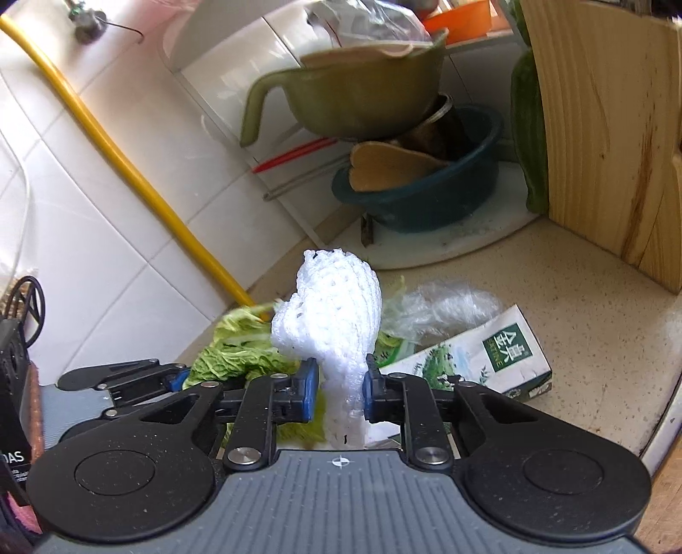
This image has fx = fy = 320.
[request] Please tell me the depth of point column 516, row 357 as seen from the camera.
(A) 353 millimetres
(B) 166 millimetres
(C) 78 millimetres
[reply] (B) 166 millimetres
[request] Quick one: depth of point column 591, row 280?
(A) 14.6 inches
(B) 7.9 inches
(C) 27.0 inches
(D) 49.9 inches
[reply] (B) 7.9 inches
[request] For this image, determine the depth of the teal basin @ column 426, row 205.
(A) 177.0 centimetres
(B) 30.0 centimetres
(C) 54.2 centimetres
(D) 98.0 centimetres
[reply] (B) 30.0 centimetres
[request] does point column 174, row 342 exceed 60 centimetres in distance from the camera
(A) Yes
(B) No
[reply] (B) No
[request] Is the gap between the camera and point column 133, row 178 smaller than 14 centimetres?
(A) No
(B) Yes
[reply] (A) No
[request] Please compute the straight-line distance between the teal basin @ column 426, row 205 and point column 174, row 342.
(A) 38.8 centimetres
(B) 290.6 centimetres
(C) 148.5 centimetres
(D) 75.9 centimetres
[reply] (A) 38.8 centimetres
